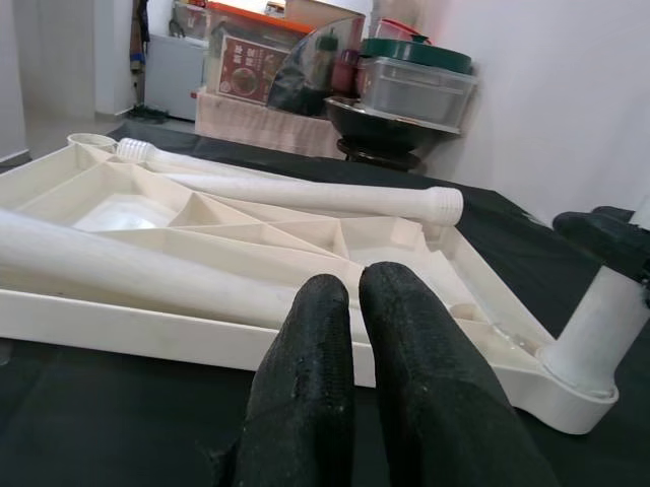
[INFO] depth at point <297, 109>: 138 centimetres
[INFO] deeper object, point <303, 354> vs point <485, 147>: point <485, 147>
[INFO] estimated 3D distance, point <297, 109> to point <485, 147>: 65 centimetres
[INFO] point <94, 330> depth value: 23 centimetres
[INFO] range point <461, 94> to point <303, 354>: 116 centimetres
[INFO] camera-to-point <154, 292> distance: 24 centimetres
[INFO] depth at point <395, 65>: 104 centimetres
